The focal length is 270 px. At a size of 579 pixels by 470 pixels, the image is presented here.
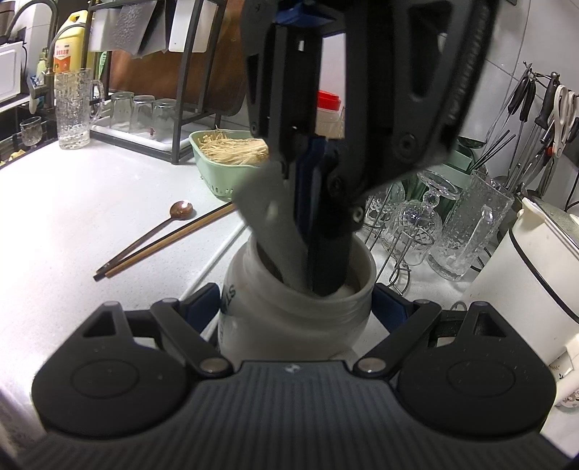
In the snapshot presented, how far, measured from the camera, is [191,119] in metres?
0.421

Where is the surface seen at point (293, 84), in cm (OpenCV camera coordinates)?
(0.0, -5.9, 10.3)

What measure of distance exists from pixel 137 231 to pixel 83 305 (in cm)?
11.8

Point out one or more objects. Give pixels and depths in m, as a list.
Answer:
- round white pot (295, 311): 0.100 m
- flat grey utensil (270, 224): 0.112 m
- shiny copper spoon (181, 210): 0.316 m
- speckled white counter (109, 203): 0.302 m

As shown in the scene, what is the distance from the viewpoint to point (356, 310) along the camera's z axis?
0.355 feet

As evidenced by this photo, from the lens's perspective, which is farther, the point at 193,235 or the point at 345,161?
the point at 193,235

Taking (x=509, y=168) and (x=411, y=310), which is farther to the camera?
(x=509, y=168)

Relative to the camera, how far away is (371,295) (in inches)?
4.60

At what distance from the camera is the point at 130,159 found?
1.336 ft

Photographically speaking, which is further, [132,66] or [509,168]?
[132,66]

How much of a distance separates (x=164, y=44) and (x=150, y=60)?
0.412ft

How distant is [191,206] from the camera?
327 mm

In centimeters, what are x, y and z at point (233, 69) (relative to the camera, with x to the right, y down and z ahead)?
(-10.7, -27.7, 41.9)

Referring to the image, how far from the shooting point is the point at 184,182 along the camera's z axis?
1.274 ft

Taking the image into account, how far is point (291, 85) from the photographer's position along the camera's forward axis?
10.3cm

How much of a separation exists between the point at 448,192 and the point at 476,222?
7.1cm

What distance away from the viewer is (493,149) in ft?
1.200

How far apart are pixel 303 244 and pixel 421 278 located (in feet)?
0.996
